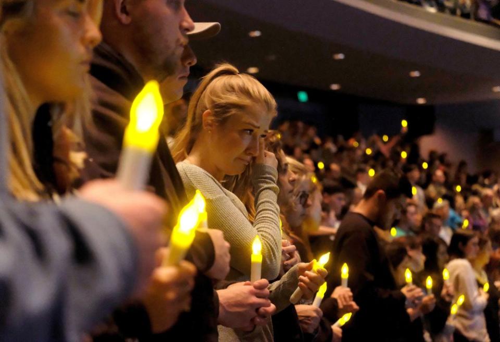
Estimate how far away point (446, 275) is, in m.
4.242
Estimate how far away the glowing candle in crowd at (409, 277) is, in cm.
353.1
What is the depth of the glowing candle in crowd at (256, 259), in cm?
134.4
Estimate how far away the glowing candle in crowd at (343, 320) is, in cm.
252.0
